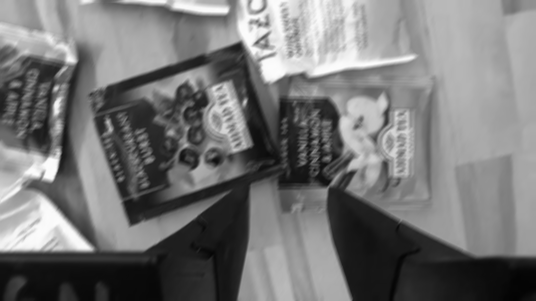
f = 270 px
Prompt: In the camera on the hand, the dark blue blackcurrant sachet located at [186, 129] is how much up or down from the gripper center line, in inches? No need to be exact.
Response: Up by 1 inch

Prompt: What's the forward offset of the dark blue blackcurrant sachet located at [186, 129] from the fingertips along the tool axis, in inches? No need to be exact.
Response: 1 inch

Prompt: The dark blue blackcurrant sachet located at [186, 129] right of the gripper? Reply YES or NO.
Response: NO

